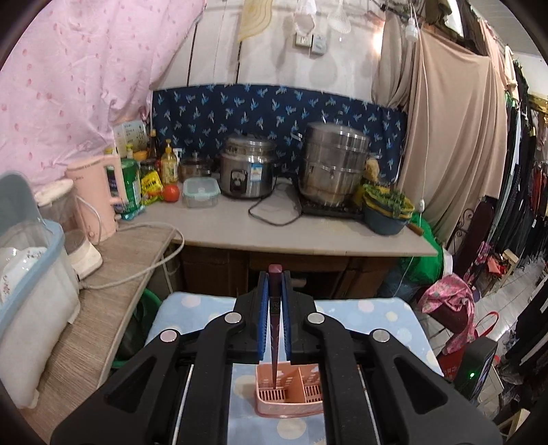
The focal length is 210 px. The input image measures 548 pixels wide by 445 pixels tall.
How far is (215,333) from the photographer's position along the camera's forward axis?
0.068 meters

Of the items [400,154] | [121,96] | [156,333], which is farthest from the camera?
[400,154]

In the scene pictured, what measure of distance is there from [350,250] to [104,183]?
0.812 m

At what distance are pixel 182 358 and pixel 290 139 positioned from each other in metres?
1.112

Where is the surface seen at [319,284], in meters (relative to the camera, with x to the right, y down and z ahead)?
(0.251, 0.352, 1.137)

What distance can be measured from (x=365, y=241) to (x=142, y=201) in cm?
90.3

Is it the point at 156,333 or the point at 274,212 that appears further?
the point at 274,212

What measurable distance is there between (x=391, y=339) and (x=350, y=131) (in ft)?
2.570

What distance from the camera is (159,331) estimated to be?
37.0 centimetres

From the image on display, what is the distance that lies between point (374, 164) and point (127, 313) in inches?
42.02

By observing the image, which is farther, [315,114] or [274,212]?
[315,114]

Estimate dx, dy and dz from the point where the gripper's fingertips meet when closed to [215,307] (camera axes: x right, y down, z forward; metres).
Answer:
(-0.139, 0.170, 0.329)

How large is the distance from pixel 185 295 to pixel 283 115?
92.2 cm

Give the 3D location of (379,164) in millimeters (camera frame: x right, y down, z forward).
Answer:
(581, -317, 1038)

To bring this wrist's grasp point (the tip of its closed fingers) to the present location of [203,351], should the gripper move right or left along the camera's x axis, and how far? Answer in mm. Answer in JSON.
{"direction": "left", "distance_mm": 24}

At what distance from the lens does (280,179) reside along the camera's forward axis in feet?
3.912

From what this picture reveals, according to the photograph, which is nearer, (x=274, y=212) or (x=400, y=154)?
(x=274, y=212)

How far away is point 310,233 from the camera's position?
29.21 inches

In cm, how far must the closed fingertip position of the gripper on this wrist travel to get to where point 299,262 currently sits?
69.7

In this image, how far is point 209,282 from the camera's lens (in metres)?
0.865

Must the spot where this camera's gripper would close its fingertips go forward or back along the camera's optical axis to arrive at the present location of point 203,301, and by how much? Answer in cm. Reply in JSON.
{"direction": "forward", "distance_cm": 34.1}

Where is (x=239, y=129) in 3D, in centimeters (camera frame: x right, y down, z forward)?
(-18.3, -48.1, 100.9)

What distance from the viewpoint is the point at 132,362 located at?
47 millimetres

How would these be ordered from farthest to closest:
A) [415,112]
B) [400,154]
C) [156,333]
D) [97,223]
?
[400,154] → [415,112] → [97,223] → [156,333]

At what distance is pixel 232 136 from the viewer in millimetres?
843

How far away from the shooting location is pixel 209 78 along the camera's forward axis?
3.057 ft

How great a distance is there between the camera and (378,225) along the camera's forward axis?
77.8cm
